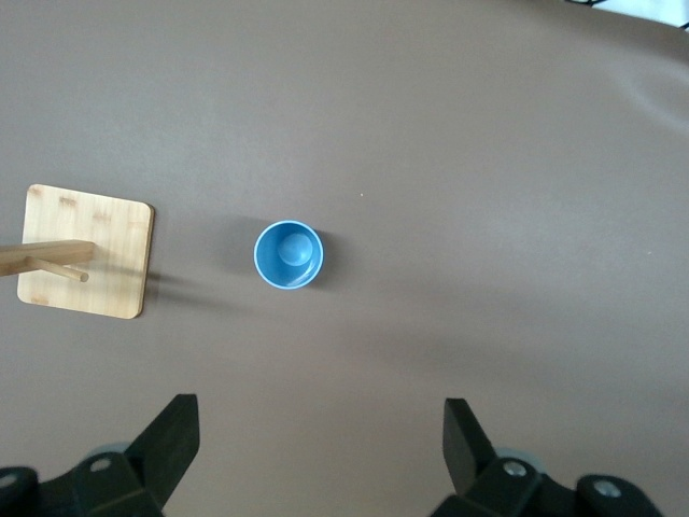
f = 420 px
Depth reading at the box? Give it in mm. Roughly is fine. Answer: box not visible
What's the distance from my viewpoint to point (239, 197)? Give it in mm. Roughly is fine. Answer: 570
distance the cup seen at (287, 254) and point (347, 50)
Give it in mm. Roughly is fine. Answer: 287
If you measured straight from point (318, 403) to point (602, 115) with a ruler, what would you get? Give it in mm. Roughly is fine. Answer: 577
